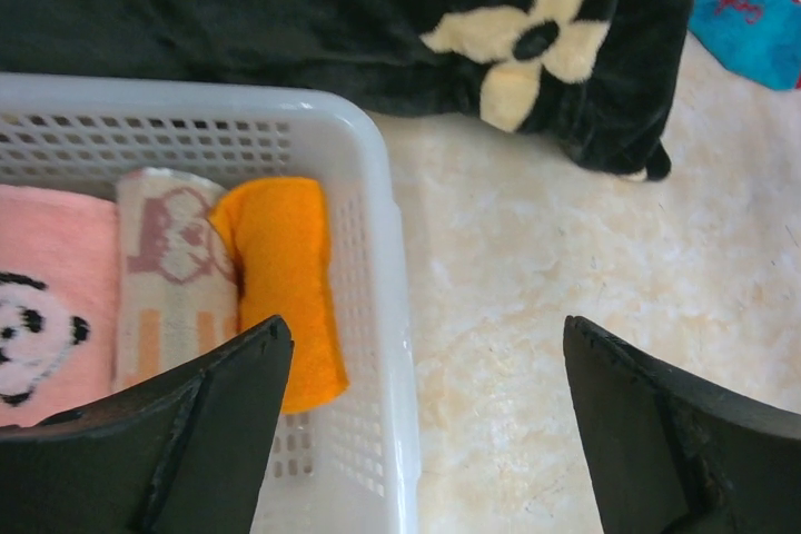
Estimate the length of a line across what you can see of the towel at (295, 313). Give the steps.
Physical size ≈ 13.4 cm
Opposite edges: (260, 179), (319, 405)
Size in the image = √((319 − 260)² + (405 − 179)²) = 234 px
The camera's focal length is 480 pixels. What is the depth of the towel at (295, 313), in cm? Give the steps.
Depth = focal length × physical size ÷ size in the image = 480 × 13.4 ÷ 234 = 27.5 cm
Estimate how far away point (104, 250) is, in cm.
25.3
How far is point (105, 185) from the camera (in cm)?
27.3
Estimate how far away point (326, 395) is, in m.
0.273
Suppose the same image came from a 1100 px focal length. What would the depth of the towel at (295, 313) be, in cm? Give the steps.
Depth = focal length × physical size ÷ size in the image = 1100 × 13.4 ÷ 234 = 63.0 cm
